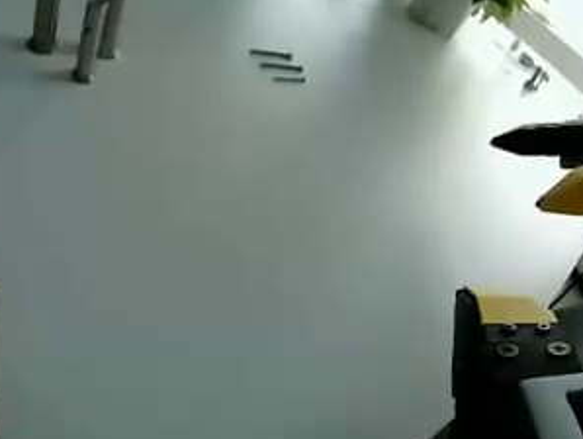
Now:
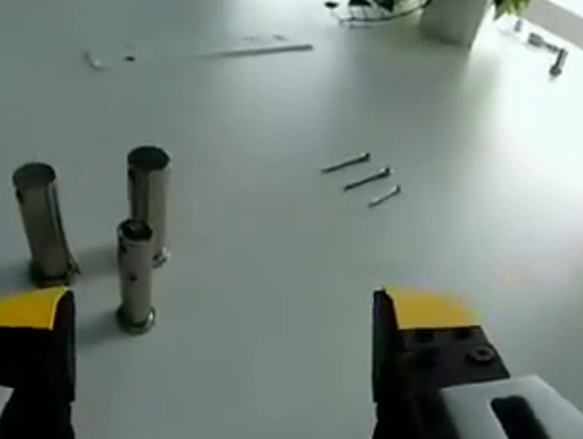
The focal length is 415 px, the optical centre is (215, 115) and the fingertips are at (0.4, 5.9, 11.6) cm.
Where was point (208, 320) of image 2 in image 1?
[126, 91]
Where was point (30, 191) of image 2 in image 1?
out of view
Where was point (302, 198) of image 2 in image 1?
[226, 60]
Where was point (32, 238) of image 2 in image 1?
[37, 12]
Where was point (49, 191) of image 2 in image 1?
out of view
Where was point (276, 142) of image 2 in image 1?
[227, 31]
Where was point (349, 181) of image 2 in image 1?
[266, 61]
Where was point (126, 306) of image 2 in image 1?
[78, 68]
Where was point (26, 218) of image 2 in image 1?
out of view
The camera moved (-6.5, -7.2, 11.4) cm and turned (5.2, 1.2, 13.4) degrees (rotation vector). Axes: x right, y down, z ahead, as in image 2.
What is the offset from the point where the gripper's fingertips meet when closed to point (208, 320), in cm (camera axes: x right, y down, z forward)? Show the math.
Match in image 1: (126, 91)
Lens distortion: too large to triangulate
Depth by eye ≈ 18.1 cm
Right of the camera ≈ -0.3 cm
Down from the camera ≈ 9.8 cm
Offset = (right, down, depth) − fingertips = (-0.3, 9.8, 18.1) − (0.4, 5.9, 11.6) = (-0.7, 3.9, 6.5) cm
Would closing now pinch that exact spot? no
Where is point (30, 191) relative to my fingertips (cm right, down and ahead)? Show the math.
Match in image 1: out of view, so can't triangulate
Depth by eye ≈ 15.4 cm
Right of the camera ≈ -7.5 cm
Down from the camera ≈ 3.1 cm
Offset = (right, down, depth) − fingertips = (-7.5, 3.1, 15.4) − (0.4, 5.9, 11.6) = (-7.9, -2.8, 3.8) cm
Would closing now pinch that exact spot? no
